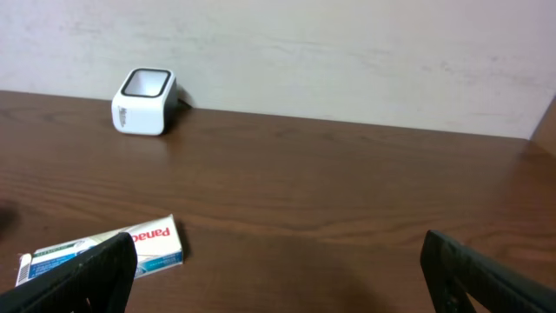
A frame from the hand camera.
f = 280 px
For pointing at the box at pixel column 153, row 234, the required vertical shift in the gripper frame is down.
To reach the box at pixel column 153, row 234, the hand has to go left.
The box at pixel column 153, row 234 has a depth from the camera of 26.9 cm.
